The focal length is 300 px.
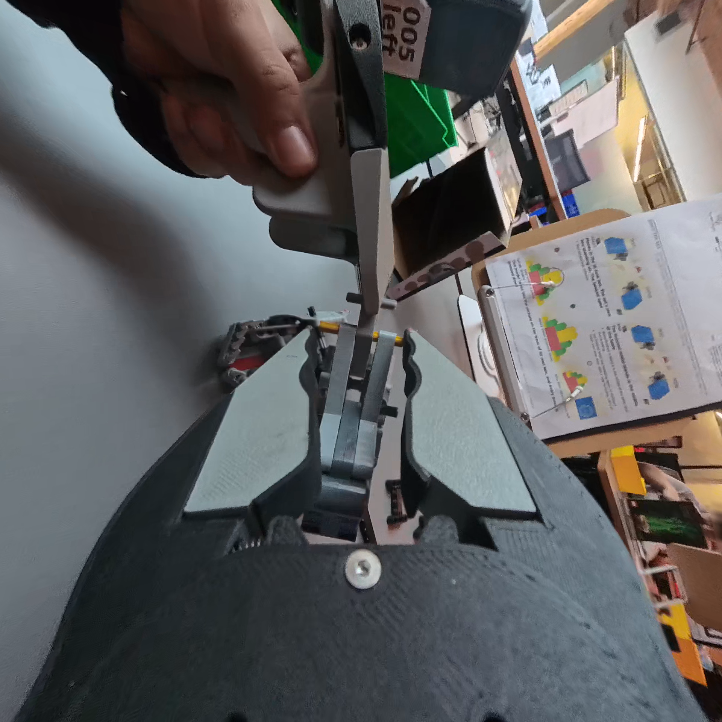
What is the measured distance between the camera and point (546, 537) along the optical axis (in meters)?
0.058

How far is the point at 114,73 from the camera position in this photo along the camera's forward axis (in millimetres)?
139

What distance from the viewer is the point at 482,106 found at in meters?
4.206

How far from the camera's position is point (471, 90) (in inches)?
7.06

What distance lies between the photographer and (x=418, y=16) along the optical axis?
0.154 meters

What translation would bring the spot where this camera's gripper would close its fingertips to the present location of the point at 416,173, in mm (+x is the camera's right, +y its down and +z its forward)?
(103, -332, 406)

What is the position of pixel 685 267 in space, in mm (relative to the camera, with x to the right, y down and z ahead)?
(458, -132, 428)

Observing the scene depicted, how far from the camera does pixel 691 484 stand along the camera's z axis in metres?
3.923

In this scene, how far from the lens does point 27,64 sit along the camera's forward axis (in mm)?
162

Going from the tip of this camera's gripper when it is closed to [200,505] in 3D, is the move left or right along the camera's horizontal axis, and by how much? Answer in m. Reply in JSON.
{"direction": "left", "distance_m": 0.033}

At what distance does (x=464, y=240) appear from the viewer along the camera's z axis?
0.362 meters

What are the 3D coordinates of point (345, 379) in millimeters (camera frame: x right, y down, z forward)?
(-7, 8, 133)

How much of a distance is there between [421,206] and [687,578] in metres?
2.049

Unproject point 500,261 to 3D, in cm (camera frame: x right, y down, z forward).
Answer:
(21.1, -15.1, 46.0)

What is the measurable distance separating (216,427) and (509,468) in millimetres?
75

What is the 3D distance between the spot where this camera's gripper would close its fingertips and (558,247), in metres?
0.441

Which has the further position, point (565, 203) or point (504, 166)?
point (565, 203)

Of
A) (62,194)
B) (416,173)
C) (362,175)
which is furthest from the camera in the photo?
(416,173)

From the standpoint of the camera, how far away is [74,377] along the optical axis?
0.483ft

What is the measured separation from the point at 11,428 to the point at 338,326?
0.145 m

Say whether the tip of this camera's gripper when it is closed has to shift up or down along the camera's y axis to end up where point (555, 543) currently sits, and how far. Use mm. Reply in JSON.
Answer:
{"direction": "down", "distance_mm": 49}

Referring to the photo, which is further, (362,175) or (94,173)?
(94,173)

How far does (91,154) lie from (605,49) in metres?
7.934

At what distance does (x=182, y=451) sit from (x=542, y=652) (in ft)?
0.256

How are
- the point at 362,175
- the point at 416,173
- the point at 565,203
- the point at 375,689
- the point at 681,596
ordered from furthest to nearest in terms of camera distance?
1. the point at 565,203
2. the point at 681,596
3. the point at 416,173
4. the point at 362,175
5. the point at 375,689

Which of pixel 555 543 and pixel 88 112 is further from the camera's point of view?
pixel 88 112

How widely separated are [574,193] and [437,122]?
5.419 meters
